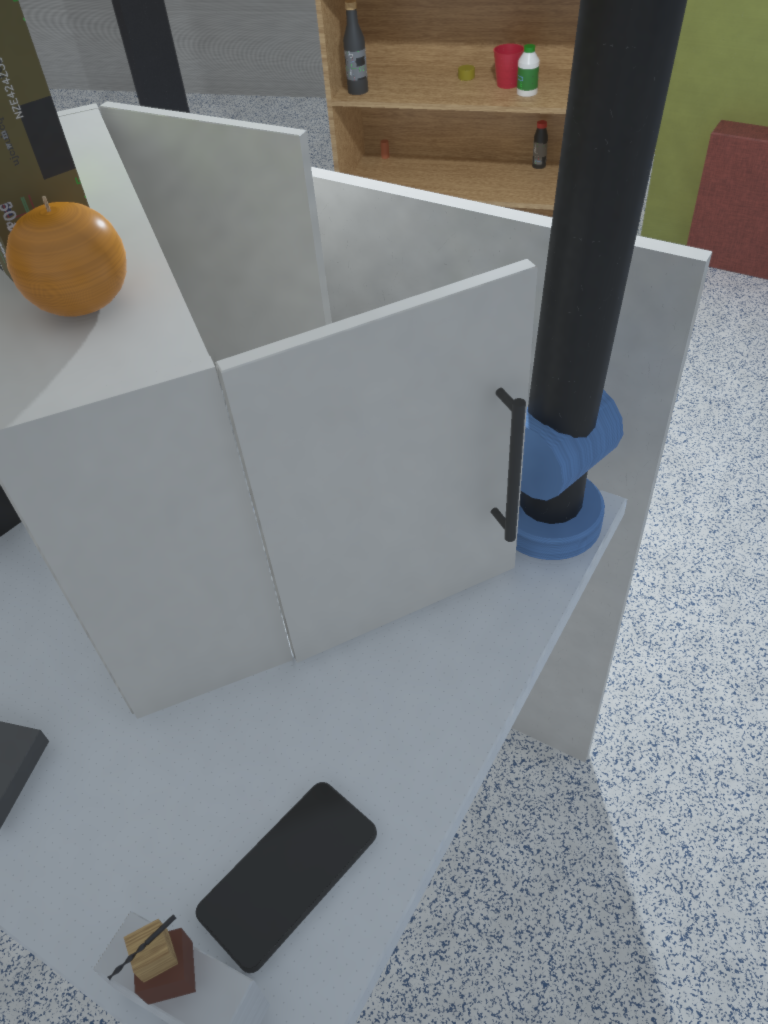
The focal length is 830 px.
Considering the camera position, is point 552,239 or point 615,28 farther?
point 552,239

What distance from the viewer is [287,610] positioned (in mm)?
767

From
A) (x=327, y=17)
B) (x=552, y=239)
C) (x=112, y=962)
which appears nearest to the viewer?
(x=112, y=962)

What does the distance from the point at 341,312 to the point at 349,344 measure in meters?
0.53

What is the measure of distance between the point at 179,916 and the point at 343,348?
0.47 meters

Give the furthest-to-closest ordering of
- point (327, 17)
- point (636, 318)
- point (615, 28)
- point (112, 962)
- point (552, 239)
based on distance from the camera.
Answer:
point (327, 17) > point (636, 318) > point (552, 239) > point (112, 962) > point (615, 28)

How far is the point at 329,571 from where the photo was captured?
0.76m

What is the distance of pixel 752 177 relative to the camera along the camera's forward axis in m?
2.43

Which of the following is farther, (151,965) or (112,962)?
(112,962)

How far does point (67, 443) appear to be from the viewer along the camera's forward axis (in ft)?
1.85

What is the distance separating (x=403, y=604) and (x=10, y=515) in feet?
1.58

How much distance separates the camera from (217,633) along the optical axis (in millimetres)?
761

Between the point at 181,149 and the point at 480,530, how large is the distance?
1.692 ft

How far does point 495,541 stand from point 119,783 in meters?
0.42

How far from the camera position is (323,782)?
73.7cm

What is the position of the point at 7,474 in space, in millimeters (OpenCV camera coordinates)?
(-254, -25, 562)

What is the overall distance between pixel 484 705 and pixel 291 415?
346 mm

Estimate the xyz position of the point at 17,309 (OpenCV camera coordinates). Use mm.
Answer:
(-279, -154, 635)

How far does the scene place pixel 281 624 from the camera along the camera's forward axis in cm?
78.8

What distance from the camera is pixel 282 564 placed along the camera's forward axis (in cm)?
72.2

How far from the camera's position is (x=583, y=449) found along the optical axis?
0.80m

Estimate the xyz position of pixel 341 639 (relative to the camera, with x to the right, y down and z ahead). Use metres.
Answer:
(-0.043, 0.128, 0.836)

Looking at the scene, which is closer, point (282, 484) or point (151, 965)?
point (151, 965)
